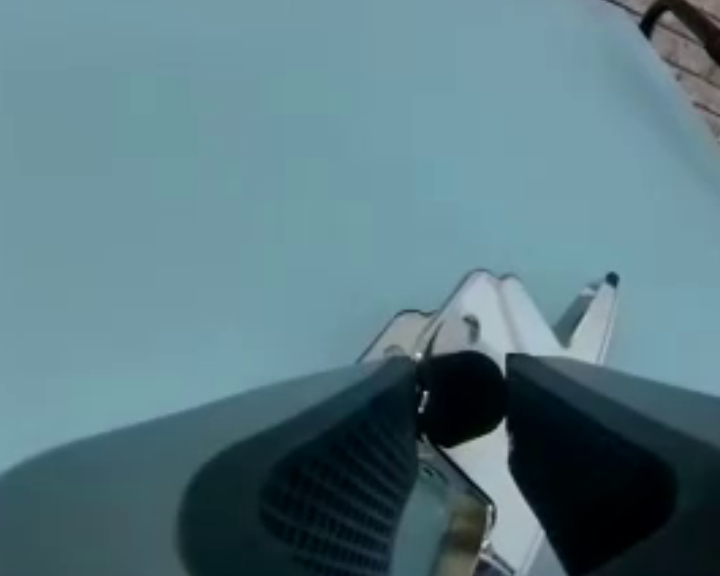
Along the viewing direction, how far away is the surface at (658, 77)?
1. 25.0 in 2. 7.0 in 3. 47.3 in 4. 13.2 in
4

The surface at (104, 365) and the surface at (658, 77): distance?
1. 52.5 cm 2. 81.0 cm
1

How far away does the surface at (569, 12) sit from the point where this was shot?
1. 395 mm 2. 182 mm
1

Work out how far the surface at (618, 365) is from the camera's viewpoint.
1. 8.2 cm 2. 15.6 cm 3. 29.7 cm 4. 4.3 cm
2

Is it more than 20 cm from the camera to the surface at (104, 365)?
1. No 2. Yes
1

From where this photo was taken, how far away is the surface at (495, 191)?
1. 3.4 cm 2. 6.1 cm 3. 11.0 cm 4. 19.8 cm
4

